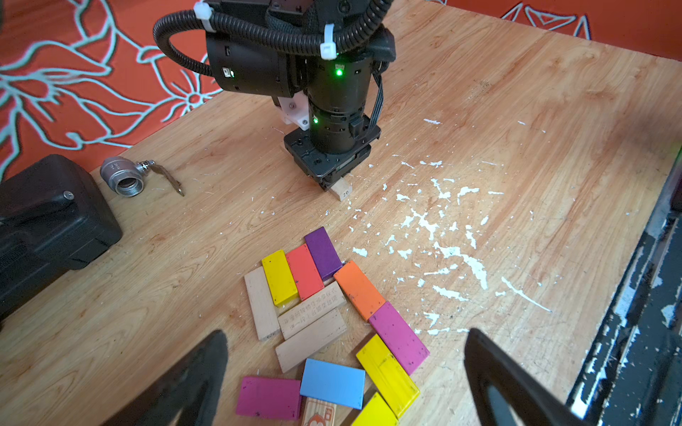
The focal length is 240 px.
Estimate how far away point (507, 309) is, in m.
0.26
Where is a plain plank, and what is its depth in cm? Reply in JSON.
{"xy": [259, 302], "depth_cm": 27.7}
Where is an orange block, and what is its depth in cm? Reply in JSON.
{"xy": [357, 289], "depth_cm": 27.2}
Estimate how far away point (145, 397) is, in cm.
6.2
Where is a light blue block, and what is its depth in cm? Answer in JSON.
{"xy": [333, 384], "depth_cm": 22.9}
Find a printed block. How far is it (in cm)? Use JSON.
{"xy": [312, 308], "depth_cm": 26.8}
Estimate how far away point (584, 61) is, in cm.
44.8
